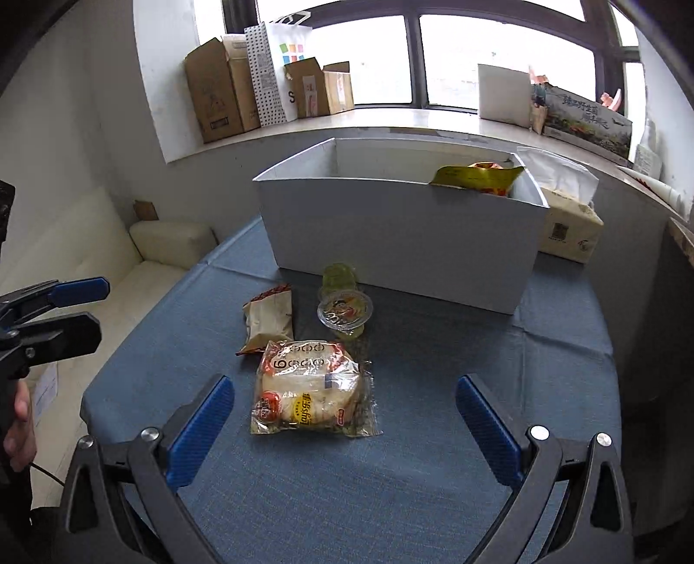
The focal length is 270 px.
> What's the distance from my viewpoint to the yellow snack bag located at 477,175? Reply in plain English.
165 mm from the camera.
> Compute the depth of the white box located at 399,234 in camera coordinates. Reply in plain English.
Approximately 230 mm.
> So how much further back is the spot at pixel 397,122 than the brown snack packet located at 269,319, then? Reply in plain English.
Approximately 187 mm.
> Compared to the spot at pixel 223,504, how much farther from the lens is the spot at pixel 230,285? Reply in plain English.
Around 184 mm deeper.
